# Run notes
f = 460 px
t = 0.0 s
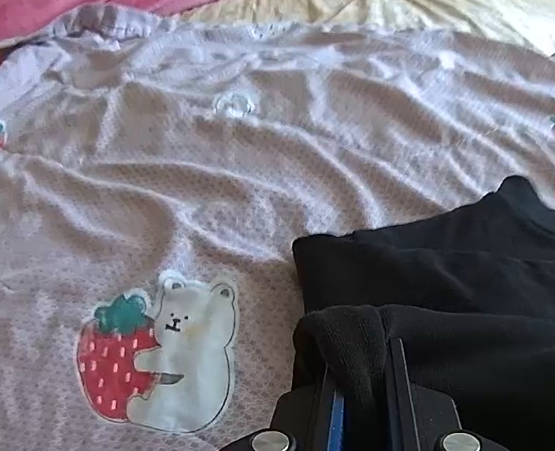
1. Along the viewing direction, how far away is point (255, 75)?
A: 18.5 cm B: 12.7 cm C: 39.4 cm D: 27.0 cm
C
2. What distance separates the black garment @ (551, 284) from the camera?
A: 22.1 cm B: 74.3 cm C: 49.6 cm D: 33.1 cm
A
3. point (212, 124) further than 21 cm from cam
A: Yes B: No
A
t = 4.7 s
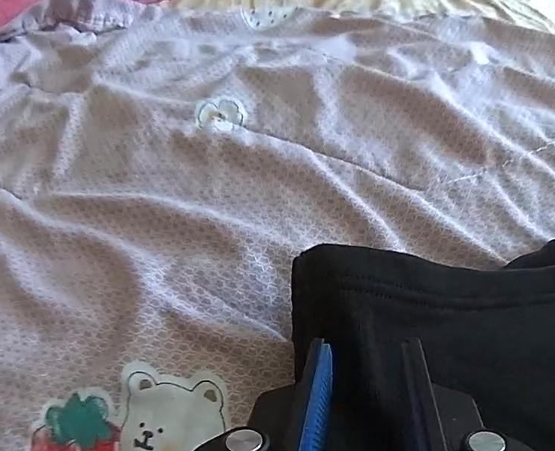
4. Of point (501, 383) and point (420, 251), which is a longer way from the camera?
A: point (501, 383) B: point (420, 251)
B
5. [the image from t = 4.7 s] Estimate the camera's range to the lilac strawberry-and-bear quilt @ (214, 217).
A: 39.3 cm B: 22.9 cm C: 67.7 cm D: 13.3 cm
B
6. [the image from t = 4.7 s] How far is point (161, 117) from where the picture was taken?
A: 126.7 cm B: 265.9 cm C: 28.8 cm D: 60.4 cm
C
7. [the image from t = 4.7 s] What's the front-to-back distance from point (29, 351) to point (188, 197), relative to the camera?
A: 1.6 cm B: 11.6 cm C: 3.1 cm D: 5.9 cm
D
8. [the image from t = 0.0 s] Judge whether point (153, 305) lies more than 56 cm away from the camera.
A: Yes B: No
B
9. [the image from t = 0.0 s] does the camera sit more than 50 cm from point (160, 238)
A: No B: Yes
A
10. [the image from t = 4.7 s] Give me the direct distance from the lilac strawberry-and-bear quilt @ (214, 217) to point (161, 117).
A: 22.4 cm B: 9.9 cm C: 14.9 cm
B
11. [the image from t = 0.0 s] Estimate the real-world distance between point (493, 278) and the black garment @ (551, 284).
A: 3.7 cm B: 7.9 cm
A
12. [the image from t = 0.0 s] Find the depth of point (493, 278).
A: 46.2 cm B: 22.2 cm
B
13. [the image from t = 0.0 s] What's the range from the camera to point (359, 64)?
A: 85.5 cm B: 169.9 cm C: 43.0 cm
C
